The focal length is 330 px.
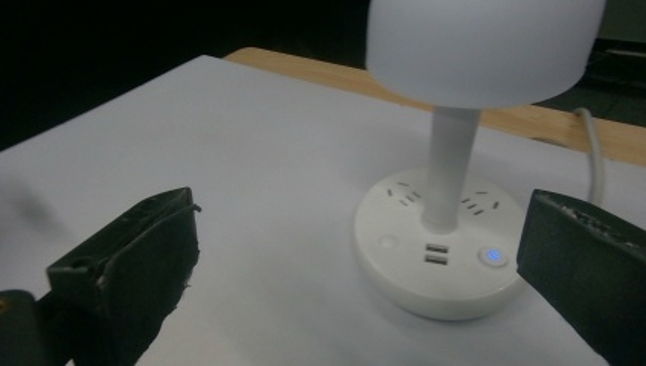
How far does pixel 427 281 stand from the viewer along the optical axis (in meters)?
0.196

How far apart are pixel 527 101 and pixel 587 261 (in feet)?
0.235

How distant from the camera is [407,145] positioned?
338mm

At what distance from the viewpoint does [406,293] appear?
0.643 feet

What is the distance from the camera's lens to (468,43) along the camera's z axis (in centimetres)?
11.2

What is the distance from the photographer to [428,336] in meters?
0.201

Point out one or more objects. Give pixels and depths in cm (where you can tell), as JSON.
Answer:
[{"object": "slim stem", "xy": [448, 163], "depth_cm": 18.2}, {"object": "plain round button", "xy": [387, 243], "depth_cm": 21.9}, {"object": "white cable", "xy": [594, 156]}]

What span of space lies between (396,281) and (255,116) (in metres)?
0.291

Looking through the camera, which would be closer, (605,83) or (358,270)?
(358,270)

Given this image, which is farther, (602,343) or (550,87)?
(550,87)

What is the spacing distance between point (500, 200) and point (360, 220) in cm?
10.0

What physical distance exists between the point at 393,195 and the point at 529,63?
0.146m

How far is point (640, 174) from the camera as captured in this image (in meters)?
0.274

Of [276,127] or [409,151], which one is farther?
[276,127]

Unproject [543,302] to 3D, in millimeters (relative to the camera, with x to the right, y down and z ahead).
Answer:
(139, 76, 207)

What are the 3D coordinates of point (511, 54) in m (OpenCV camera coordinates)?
(0.064, -0.043, 0.111)

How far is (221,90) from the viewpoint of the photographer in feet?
1.588

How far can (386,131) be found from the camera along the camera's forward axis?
360mm
